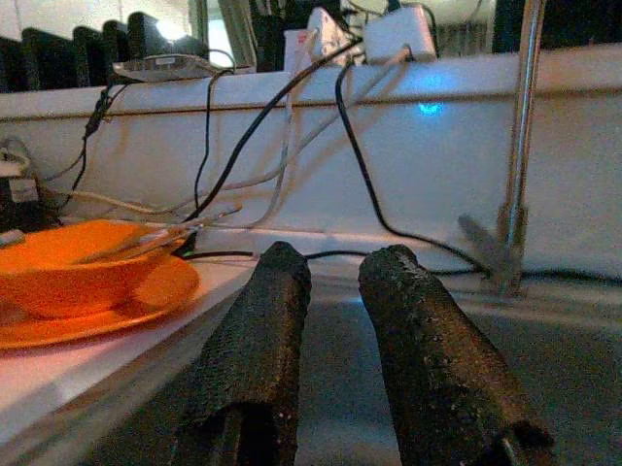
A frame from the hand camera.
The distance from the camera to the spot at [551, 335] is 0.338 metres.
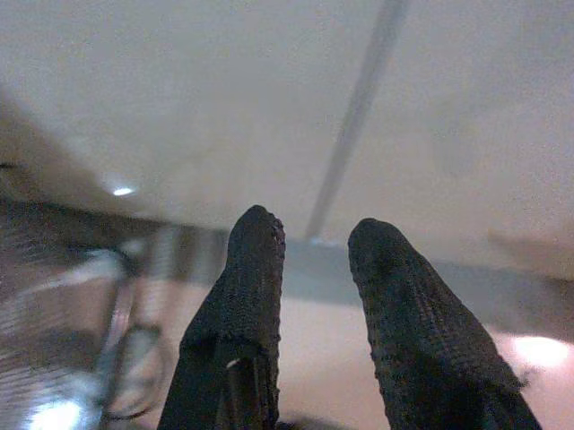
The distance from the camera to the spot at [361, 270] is 0.089 metres.
